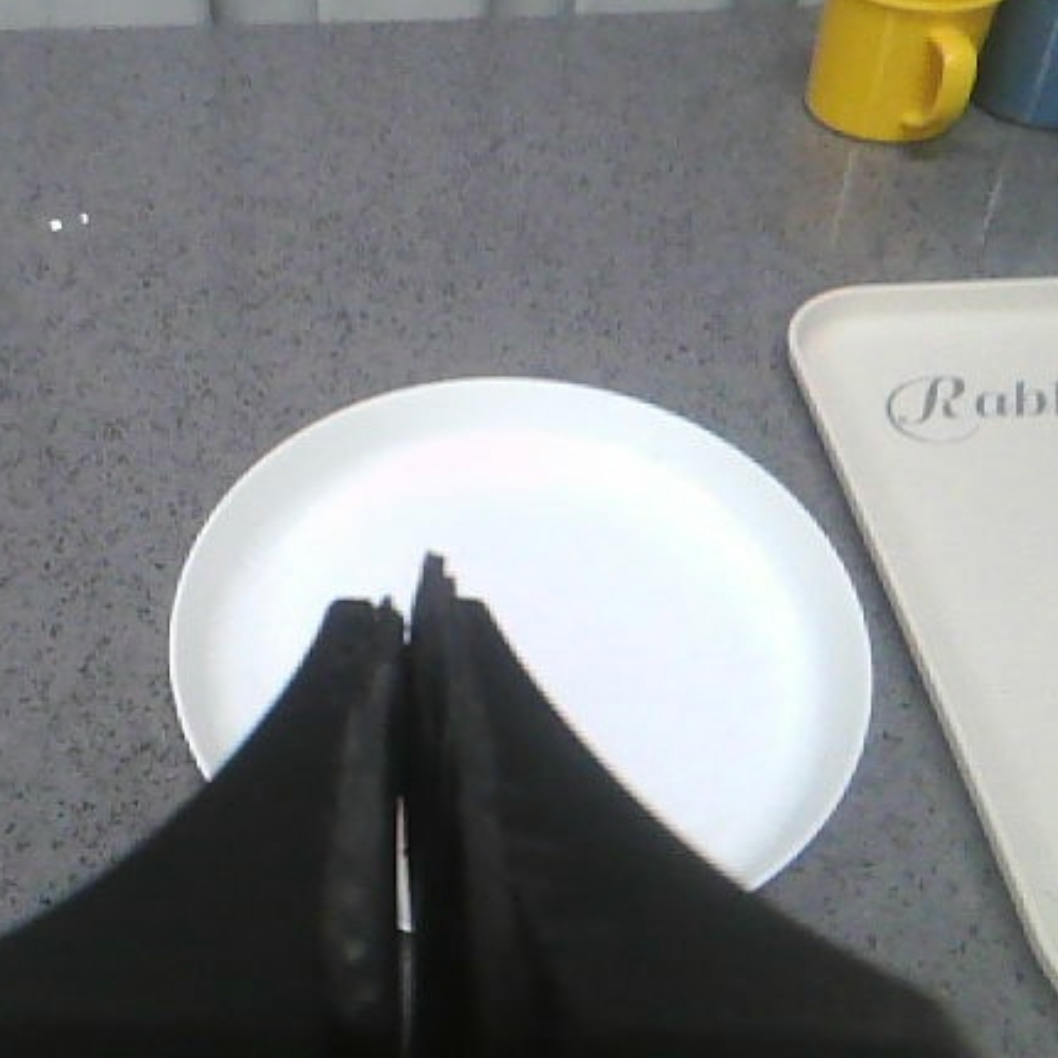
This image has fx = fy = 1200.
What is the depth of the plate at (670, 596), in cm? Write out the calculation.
Physical span ≈ 18.7 cm
Edges: (197, 538), (869, 678)
Span in pixels = √((869 - 197)² + (678 - 538)²) = 686 px
Distance from the camera = focal length × physical span / span in pixels = 1200 × 18.7 / 686 = 32.7 cm
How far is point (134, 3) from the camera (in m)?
0.636
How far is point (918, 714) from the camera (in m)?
0.327
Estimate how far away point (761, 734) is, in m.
0.321
